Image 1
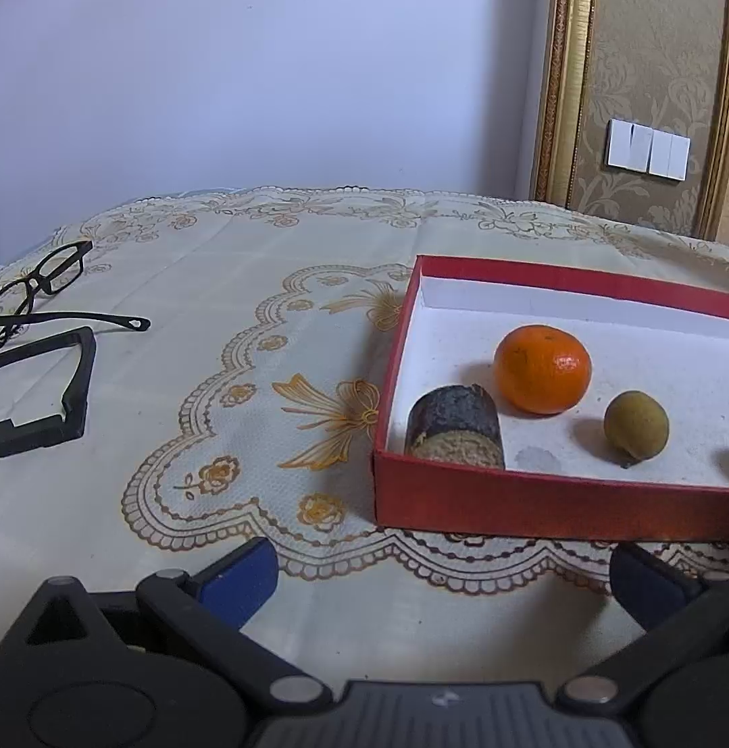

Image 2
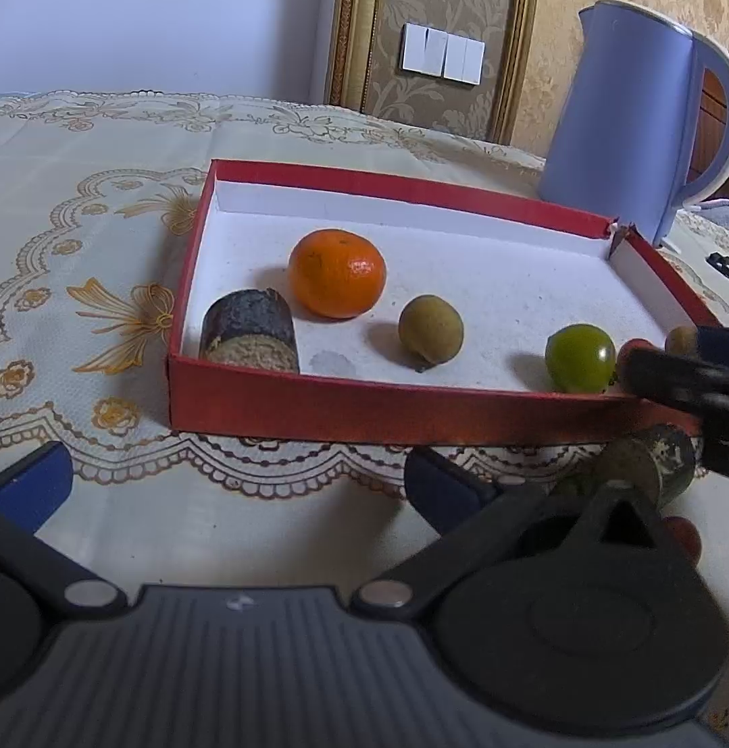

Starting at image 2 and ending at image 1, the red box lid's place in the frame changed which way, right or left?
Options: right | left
right

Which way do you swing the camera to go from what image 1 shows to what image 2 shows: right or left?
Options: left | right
right

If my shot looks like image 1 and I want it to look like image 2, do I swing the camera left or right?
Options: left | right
right

